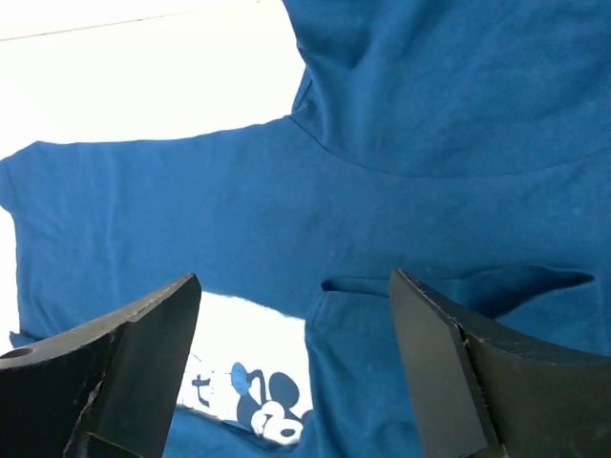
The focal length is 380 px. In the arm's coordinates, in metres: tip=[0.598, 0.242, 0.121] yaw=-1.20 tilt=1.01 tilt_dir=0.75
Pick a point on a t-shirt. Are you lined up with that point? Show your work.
T-shirt: at (440, 150)
Going straight down, the gripper lands at: (372, 268)
Error right in the picture: about 0.042 m
Error up in the picture: about 0.063 m
Picture right, in the arm's axes = (cos(yaw), sin(yaw)) = (cos(-1.20), sin(-1.20)) = (0.362, -0.932)
Picture up, in the arm's axes = (-sin(yaw), cos(yaw)) = (0.932, 0.362)
Move = error right * picture right + error up * picture up = 0.042 * (0.362, -0.932) + 0.063 * (0.932, 0.362) = (0.074, -0.016) m
New position = tip + move = (0.598, 0.242) + (0.074, -0.016) = (0.672, 0.226) m
Distance to move = sqrt(0.074^2 + (-0.016)^2) = 0.076 m
Lined up (within 0.02 m)? 0.076 >= 0.02, so no
